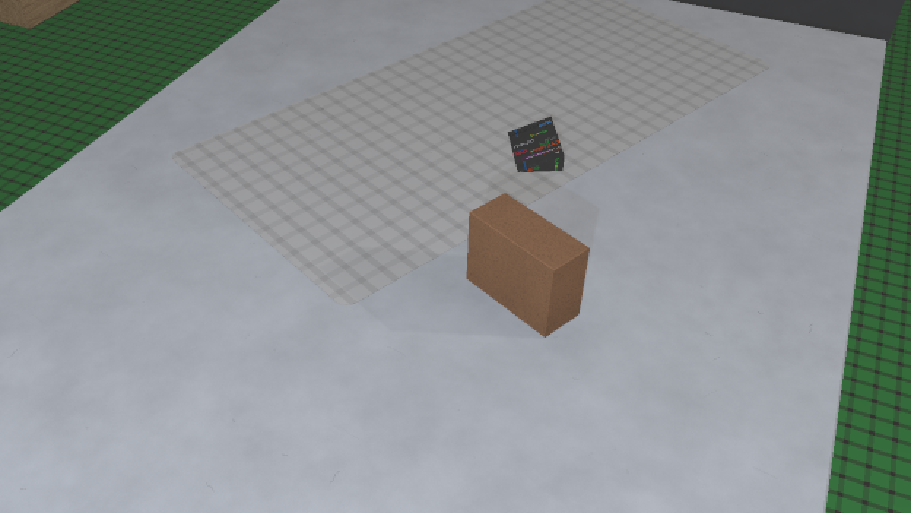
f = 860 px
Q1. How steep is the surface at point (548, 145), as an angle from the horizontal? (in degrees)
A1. About 21°.

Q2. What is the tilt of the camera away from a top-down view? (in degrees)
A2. About 49°.

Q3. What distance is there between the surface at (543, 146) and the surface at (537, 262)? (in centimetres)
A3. About 26.6 cm.

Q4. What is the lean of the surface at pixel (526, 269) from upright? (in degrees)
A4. About 0°.

